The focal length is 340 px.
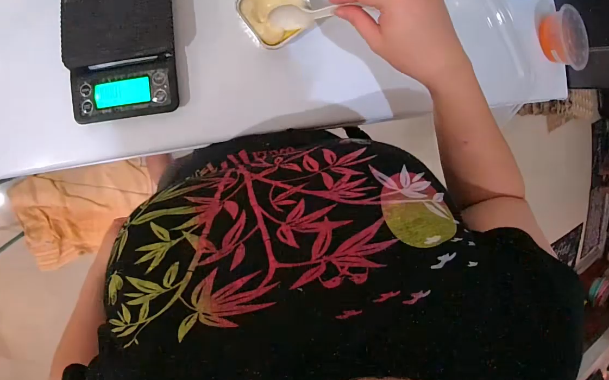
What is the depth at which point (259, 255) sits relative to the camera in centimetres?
20.7

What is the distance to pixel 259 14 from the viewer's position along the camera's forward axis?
0.317 metres

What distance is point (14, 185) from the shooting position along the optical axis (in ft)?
3.187

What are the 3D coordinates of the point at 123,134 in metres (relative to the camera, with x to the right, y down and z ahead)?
(-0.208, -0.062, 0.341)

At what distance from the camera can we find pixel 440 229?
0.715 feet

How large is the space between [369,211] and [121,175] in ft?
3.606

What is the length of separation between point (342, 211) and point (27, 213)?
1417mm

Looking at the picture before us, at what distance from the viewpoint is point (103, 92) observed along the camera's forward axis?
308 mm

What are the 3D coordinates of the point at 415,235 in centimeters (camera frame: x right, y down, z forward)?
(7.4, 3.1, 21.2)

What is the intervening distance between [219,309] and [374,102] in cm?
31.4

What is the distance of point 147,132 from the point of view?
35.2cm

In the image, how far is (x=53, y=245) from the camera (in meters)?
1.069

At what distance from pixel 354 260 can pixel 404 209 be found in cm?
5.3

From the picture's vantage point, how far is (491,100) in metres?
0.479

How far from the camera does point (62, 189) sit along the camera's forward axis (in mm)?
1044

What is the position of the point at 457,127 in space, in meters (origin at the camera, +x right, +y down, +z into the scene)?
(0.141, -0.053, 0.278)
